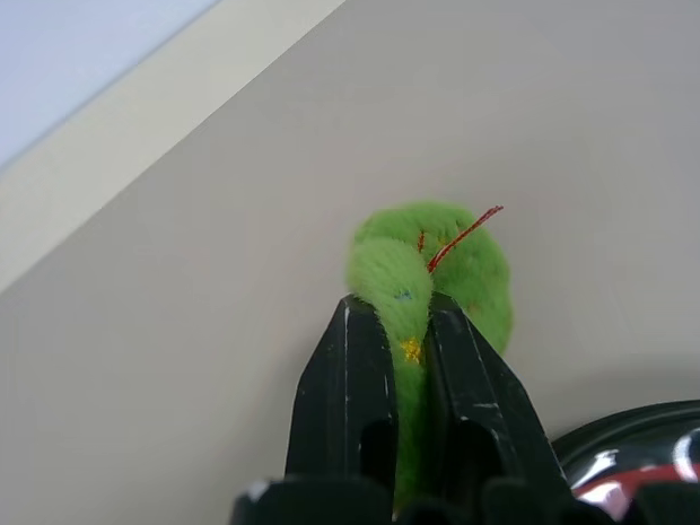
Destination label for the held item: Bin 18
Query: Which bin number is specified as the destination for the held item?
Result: Bin 18
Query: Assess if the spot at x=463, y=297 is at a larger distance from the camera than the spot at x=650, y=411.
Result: No
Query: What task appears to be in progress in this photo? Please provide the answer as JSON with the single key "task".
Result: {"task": "holding a soft fuzzy object in the gripper"}
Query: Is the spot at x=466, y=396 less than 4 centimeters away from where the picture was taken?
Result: No
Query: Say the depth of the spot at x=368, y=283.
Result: Around 9 centimeters
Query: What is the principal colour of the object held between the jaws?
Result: Bright green
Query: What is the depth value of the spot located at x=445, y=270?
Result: Around 10 centimeters
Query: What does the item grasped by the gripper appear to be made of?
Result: It appears to be made of soft, plush fabric.
